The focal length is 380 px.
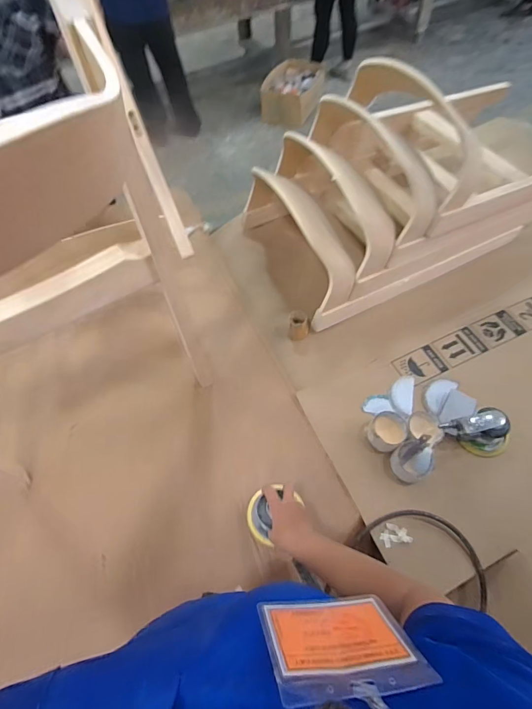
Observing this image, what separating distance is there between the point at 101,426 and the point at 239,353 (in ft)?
1.284

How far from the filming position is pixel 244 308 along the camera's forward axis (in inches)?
43.95

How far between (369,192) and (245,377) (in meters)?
0.571

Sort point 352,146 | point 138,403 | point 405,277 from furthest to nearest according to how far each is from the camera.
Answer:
point 352,146 → point 405,277 → point 138,403

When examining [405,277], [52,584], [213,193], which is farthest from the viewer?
[213,193]

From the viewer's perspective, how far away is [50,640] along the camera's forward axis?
69.5 centimetres

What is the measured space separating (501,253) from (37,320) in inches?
50.99

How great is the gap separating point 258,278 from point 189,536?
0.766m

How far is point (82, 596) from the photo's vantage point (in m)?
0.747

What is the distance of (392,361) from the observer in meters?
1.014

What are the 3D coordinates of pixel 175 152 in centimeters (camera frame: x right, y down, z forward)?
(-61.6, -137.8, 258.7)

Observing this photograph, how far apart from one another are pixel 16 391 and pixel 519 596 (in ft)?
4.011

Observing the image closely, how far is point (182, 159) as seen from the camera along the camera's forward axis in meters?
2.447

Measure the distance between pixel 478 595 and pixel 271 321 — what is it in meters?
0.778

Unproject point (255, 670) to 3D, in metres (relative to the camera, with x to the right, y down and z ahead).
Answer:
(-0.006, 0.203, 0.243)

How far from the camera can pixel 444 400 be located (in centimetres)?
92.7

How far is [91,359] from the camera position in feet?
3.347

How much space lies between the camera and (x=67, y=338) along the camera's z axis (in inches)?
40.72

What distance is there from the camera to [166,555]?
0.790 metres

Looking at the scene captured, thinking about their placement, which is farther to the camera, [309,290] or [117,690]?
[309,290]

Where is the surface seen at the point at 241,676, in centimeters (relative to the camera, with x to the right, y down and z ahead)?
(-1.6, 20.6, 24.2)

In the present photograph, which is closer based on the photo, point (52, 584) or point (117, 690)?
point (117, 690)

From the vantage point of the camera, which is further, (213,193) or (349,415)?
(213,193)
